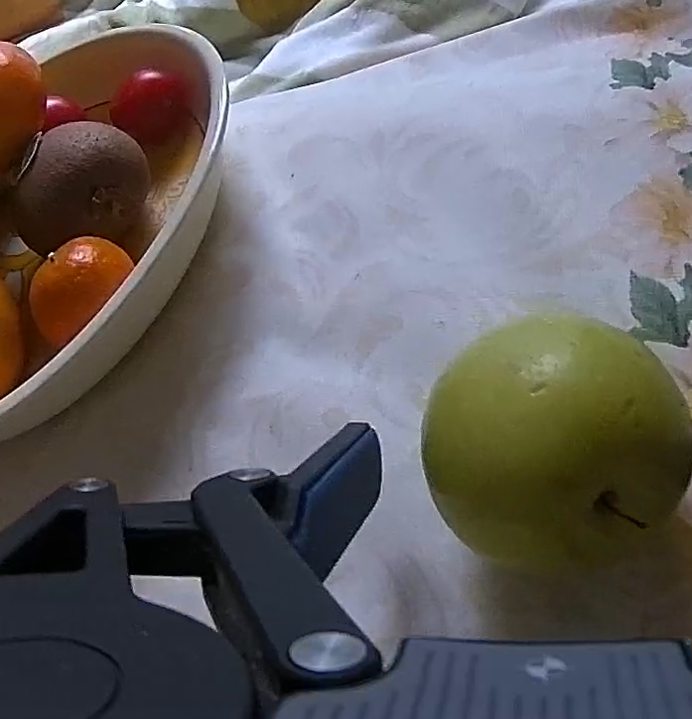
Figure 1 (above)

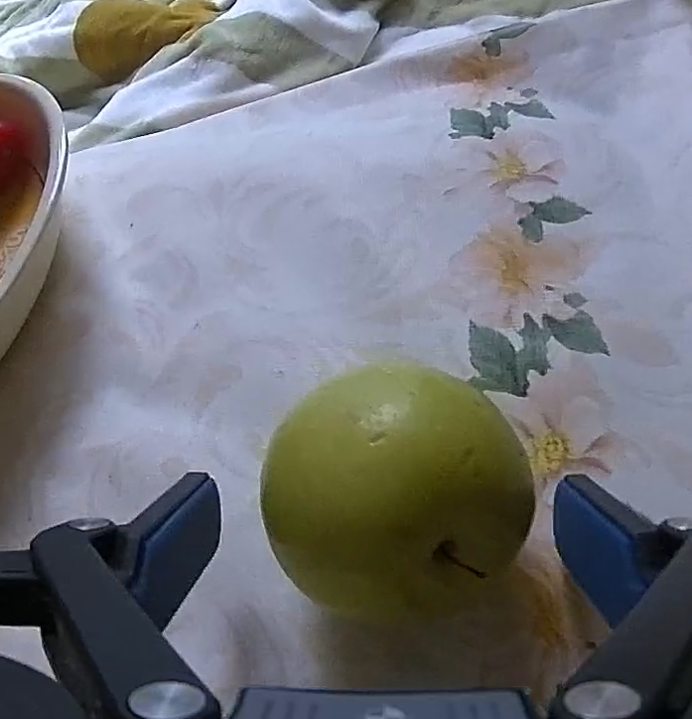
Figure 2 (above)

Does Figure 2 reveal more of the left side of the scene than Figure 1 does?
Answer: no
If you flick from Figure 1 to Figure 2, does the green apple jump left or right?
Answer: left
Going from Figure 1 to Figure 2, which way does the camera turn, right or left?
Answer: right
